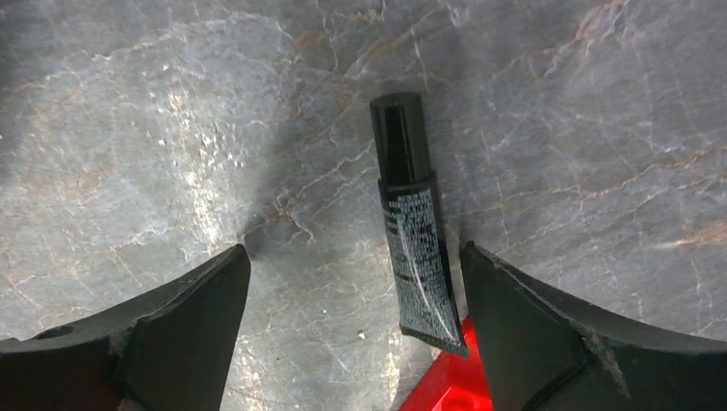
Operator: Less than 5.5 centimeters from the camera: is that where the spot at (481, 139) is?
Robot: no
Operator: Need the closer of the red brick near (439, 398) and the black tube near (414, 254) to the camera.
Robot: The black tube sits closer.
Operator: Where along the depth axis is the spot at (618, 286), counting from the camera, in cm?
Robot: Around 16.0 centimeters.
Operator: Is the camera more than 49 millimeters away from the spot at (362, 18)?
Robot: yes
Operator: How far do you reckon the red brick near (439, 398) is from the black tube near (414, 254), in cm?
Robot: About 6.7 centimeters, straight-line.
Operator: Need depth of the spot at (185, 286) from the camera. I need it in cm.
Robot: 10.2 centimeters, roughly.
